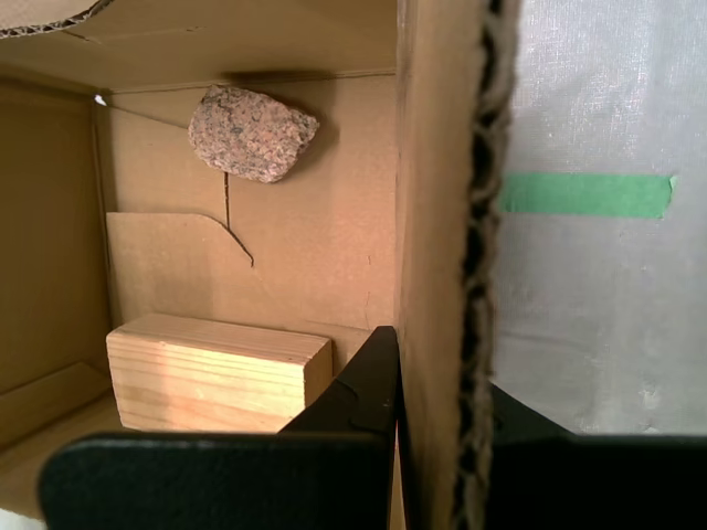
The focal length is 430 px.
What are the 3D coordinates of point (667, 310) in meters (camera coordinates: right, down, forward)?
(0.134, 0.018, 0.186)

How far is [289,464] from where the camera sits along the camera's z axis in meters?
0.034

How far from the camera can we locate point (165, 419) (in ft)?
0.773

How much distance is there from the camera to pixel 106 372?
0.916 ft

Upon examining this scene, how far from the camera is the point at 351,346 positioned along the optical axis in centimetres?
22.9

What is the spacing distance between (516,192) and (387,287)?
7.6 cm

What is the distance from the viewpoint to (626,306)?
7.52 inches

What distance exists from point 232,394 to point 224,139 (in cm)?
12.7

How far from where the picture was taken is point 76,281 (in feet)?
0.842

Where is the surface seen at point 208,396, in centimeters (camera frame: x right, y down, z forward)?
(-8.1, 6.7, 22.2)

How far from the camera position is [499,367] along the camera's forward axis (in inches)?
8.29

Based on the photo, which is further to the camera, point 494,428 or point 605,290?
point 605,290

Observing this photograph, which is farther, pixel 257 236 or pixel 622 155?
pixel 257 236

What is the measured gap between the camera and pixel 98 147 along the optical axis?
0.258 m

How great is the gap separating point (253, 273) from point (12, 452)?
0.160m

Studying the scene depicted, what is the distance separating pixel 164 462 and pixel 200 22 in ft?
0.496

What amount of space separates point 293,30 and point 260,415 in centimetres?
17.2

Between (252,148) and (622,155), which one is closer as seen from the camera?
(622,155)

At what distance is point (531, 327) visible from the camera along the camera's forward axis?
0.672 ft

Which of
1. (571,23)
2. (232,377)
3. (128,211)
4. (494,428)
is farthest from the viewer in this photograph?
(128,211)

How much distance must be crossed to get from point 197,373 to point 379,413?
0.185 meters

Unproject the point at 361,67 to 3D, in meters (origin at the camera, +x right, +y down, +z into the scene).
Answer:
(-0.001, -0.091, 0.193)

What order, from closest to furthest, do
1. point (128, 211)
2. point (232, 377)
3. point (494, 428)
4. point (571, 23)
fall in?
1. point (494, 428)
2. point (571, 23)
3. point (232, 377)
4. point (128, 211)
